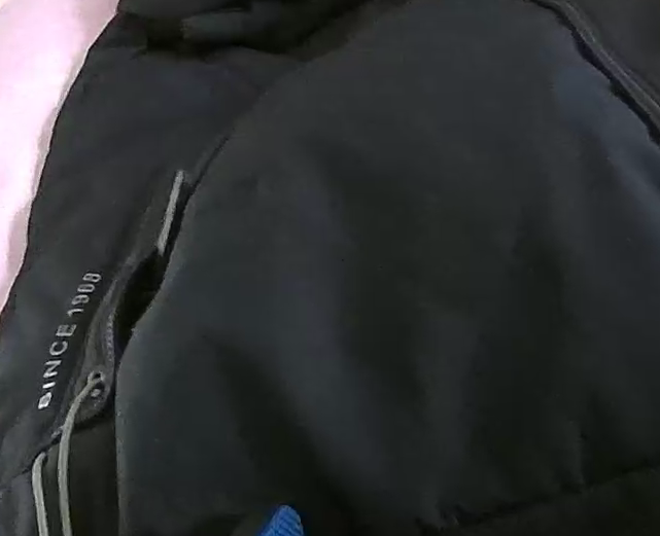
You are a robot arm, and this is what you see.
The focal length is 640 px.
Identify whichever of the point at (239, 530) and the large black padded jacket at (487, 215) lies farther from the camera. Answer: The large black padded jacket at (487, 215), it's more distant.
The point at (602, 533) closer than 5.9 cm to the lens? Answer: Nope.
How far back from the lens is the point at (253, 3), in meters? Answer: Around 0.318 m.
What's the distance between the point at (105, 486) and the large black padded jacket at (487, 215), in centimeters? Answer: Straight line: 10.5 cm.
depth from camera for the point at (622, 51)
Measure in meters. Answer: It's roughly 0.154 m from the lens.
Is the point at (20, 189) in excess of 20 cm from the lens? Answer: Yep.
